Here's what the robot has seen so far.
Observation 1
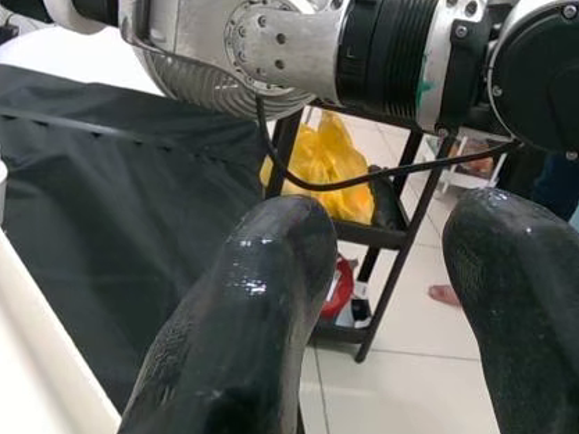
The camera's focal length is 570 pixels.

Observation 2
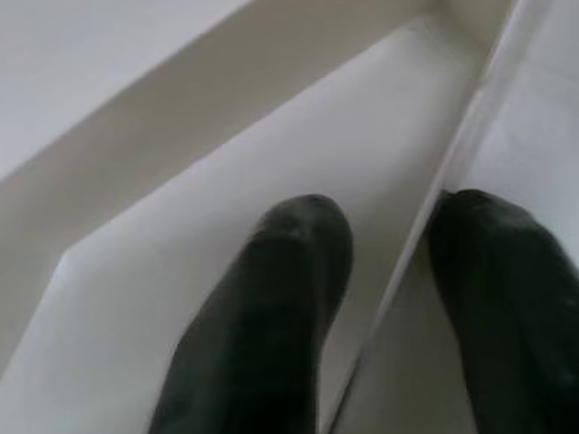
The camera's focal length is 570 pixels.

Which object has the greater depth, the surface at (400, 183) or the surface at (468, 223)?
The surface at (400, 183).

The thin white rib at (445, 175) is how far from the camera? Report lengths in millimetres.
107 millimetres.

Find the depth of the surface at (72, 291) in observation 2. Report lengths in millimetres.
139 millimetres.

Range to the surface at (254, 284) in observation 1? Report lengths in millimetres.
69 millimetres.

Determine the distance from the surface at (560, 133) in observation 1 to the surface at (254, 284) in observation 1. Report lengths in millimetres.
207 millimetres.

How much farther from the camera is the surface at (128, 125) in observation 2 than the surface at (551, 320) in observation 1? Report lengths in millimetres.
56 millimetres.

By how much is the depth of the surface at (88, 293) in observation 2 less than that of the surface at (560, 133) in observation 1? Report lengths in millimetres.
94 millimetres.

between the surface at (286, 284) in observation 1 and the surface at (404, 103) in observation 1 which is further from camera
The surface at (404, 103) in observation 1.

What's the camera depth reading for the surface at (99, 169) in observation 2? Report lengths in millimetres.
125 millimetres.

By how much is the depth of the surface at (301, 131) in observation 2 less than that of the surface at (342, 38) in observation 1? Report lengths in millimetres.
124 millimetres.

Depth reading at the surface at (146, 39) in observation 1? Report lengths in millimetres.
283 millimetres.

